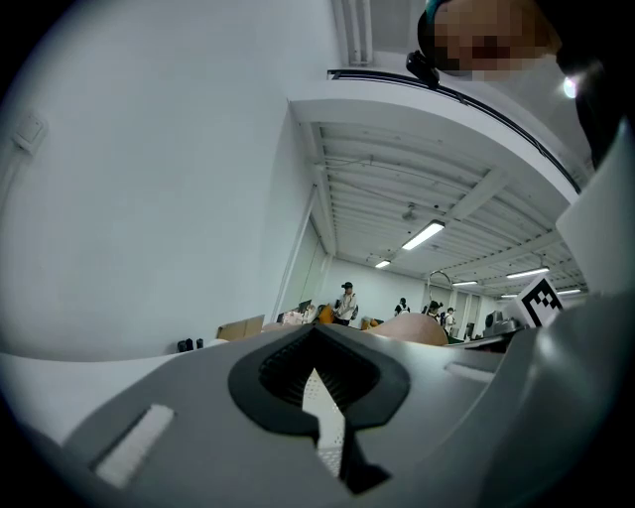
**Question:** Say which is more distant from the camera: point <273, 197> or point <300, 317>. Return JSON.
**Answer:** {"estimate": "point <300, 317>"}

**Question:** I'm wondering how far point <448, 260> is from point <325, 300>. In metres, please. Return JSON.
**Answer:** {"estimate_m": 4.02}

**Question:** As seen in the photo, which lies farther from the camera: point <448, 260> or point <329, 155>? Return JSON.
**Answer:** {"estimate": "point <448, 260>"}

